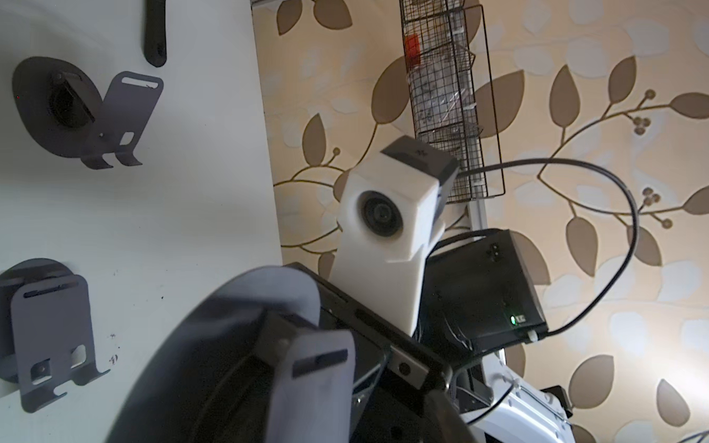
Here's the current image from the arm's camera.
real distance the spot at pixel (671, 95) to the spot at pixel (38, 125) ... 940 mm
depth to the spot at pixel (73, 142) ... 319 mm
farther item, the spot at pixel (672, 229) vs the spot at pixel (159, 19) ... The spot at pixel (672, 229)
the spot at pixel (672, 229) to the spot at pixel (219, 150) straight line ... 822 mm
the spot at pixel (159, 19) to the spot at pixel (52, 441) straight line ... 425 mm
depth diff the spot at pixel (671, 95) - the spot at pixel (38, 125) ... 365 mm
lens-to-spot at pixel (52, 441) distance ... 277 mm
